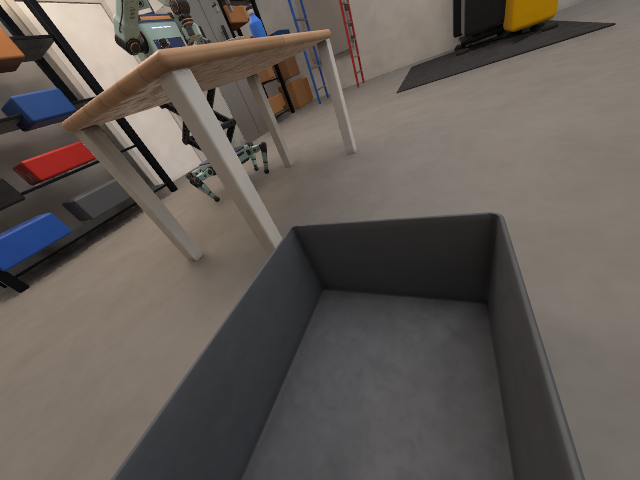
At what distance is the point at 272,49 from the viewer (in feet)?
3.18

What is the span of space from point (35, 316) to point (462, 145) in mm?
2744

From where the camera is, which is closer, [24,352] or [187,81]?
[187,81]

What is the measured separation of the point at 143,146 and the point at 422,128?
293.0 centimetres

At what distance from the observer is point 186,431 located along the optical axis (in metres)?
0.38

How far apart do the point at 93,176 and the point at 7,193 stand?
111.9cm

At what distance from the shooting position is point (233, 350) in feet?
1.54

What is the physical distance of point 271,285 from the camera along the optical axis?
1.885 ft

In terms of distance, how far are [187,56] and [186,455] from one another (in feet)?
2.91

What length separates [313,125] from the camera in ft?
10.94

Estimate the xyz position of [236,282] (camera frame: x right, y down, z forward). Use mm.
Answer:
(-364, 185, 1025)

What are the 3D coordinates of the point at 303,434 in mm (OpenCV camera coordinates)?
(-35, 416, 503)

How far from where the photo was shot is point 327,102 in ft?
15.84

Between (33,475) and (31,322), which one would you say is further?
(31,322)

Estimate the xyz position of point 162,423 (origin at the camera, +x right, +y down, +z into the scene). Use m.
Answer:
(-0.235, 0.274, 0.351)

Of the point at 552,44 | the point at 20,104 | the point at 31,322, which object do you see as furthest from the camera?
the point at 552,44

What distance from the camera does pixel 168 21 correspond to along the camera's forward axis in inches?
61.44

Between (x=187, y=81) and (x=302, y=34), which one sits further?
(x=302, y=34)

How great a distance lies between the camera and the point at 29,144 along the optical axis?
241.6 cm

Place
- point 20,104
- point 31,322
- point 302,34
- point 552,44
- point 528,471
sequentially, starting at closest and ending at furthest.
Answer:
point 528,471 → point 302,34 → point 31,322 → point 20,104 → point 552,44

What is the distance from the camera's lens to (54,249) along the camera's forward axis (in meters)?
2.14

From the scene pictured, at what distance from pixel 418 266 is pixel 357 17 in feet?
21.34

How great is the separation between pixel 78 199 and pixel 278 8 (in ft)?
19.59
